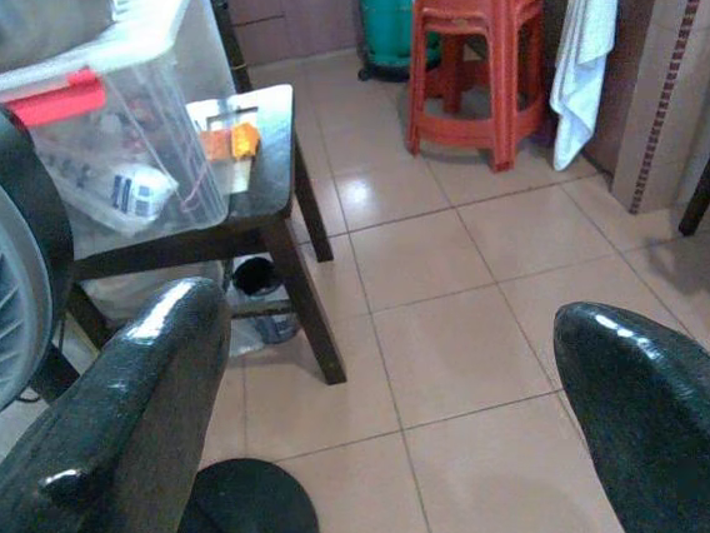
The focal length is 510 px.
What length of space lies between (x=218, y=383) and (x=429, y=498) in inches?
30.02

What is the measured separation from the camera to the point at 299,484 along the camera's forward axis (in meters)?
0.800

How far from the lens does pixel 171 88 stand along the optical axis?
0.522m

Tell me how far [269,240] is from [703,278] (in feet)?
2.755

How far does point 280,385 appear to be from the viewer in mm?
945

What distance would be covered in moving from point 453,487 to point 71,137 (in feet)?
2.286

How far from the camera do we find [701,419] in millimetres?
62

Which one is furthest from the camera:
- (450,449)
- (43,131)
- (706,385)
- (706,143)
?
(706,143)

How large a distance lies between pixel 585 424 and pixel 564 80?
1.172m

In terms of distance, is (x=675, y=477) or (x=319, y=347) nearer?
(x=675, y=477)

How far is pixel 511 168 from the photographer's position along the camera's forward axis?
1311 millimetres

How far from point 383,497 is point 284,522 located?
0.508ft

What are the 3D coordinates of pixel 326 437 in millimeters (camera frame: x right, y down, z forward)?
(-48, 292, 862)

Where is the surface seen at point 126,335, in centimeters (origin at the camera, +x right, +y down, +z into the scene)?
(-3.3, 1.0, 7.5)

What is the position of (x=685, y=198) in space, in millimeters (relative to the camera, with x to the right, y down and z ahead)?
(728, -150, 1108)

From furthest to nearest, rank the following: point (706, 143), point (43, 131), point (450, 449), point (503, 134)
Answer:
point (503, 134), point (706, 143), point (450, 449), point (43, 131)

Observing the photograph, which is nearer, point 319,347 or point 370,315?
point 319,347

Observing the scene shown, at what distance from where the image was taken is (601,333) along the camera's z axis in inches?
3.29

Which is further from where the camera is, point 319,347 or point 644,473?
point 319,347

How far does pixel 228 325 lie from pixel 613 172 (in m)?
1.262

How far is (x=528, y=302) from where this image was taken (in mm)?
995

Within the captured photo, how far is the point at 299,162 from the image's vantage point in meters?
1.016

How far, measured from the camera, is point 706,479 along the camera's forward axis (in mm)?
60
